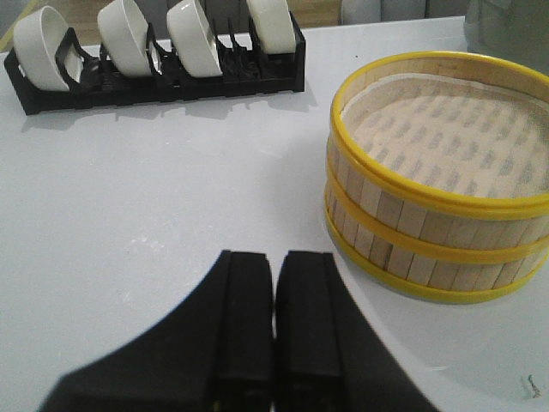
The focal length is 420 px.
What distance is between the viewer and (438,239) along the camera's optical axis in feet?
1.047

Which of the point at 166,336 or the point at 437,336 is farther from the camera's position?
the point at 437,336

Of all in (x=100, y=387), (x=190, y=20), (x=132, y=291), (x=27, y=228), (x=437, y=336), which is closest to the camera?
(x=100, y=387)

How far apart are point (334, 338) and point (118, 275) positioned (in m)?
0.360

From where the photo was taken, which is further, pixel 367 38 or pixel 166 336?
pixel 367 38

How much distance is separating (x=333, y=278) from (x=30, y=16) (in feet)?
2.055

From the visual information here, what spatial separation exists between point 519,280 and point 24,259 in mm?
457

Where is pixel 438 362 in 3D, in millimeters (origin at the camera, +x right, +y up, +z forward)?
(129, -139, 335)

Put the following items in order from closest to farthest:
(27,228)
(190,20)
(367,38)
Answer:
(27,228), (190,20), (367,38)

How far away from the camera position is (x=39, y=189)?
1.600 ft

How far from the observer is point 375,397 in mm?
65

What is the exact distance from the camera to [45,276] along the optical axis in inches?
15.67

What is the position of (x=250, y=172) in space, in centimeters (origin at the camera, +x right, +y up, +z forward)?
(-3.0, 1.8, 50.9)

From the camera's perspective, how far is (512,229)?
0.302m

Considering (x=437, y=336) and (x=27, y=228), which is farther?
(x=27, y=228)

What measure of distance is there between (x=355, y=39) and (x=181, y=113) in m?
0.377

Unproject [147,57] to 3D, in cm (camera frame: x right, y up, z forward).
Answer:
(-18.0, 18.4, 59.8)

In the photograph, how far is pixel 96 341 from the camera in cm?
35.0

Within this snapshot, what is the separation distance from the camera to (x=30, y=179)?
19.70 inches

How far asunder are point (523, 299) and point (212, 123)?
1.372 ft

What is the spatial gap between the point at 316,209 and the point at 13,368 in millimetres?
306

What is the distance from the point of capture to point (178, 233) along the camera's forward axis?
0.436m

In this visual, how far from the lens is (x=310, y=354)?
77mm
